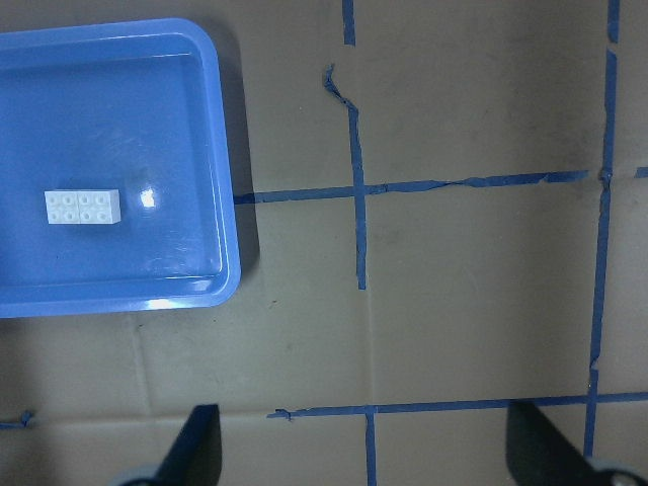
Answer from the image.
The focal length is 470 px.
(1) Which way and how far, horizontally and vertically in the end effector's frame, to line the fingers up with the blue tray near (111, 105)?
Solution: Move 21.9 centimetres left and 16.3 centimetres up.
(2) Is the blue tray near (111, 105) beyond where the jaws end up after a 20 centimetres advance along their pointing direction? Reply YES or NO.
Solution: YES
